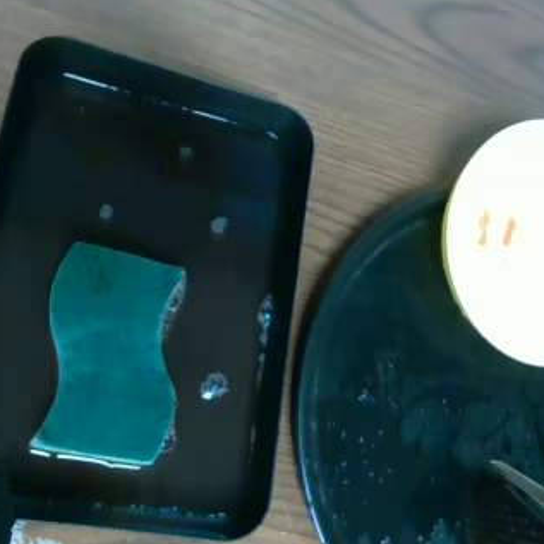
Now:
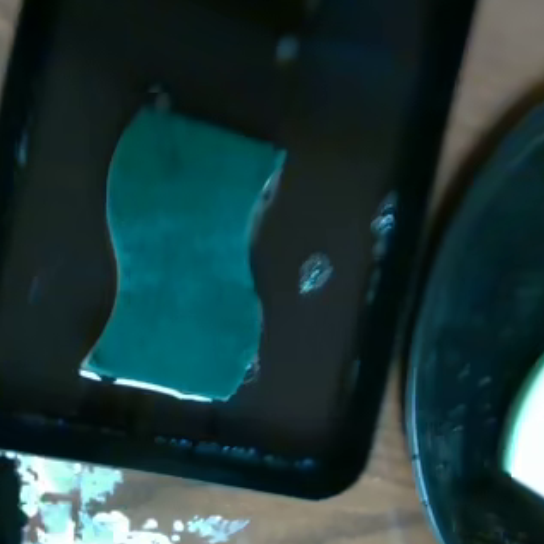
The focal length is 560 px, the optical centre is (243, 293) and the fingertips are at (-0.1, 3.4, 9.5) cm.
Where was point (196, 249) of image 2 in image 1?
[121, 345]
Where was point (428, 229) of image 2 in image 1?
[296, 324]
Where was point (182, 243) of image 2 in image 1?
[109, 341]
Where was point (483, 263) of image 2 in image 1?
[345, 347]
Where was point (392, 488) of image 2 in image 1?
[296, 539]
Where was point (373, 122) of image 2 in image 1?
[250, 246]
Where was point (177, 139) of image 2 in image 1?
[103, 262]
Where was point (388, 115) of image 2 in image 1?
[261, 240]
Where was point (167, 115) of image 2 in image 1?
[95, 247]
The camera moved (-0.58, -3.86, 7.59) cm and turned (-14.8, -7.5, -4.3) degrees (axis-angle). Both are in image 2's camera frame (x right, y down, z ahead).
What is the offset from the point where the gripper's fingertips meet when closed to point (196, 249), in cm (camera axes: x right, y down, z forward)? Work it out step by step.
Match in image 1: (121, 345)
Lens distortion: small
With the camera's turn undone = (121, 345) rotated by (14.8, 7.5, 4.3) degrees = (197, 193)
Disparity in y = 193 − 249 = -56 px
Pixels from centre = 193 − 293 = -100 px
Depth = (focal length × move down − pixels from centre × move ahead) ÷ disparity = (560 × (-3.86) − (-100) × 7.59) ÷ (-56) = (-2161.6 − (-759)) ÷ (-56) = -1402.6 ÷ (-56) = 25.0 cm
Right of the camera = (x − centre x) × depth ÷ focal length = (196 − 243) × 25.0 ÷ 560 = -2.1 cm
Down from the camera = (y − centre y) × depth ÷ focal length = (249 − 293) × 25.0 ÷ 560 = -2.0 cm
From the fingertips = (right, down, depth) − fingertips = (-2.1, -2.0, 25.0) − (-0.1, 3.4, 9.5) = (-2.0, -5.4, 15.5) cm
Is that point where the fingertips would close? no
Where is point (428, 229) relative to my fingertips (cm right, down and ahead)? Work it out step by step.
Match in image 1: (296, 324)
Lens distortion: small
With the camera's turn undone = (296, 324) rotated by (14.8, 7.5, 4.3) degrees = (376, 184)
Disparity in x = 376 − 428 = -52 px
Pixels from centre = 376 − 243 = 133 px
Depth = (focal length × move right − pixels from centre × move ahead) ÷ disparity = (560 × (-0.58) − 133 × 7.59) ÷ (-52) = (-324.8 − 1009.47) ÷ (-52) = -1334.27 ÷ (-52) = 25.7 cm
Right of the camera = (x − centre x) × depth ÷ focal length = (428 − 243) × 25.7 ÷ 560 = 8.5 cm
Down from the camera = (y − centre y) × depth ÷ focal length = (229 − 293) × 25.7 ÷ 560 = -2.9 cm
From the fingertips = (right, down, depth) − fingertips = (8.5, -2.9, 25.7) − (-0.1, 3.4, 9.5) = (8.6, -6.3, 16.2) cm
Is that point where the fingertips would close? no
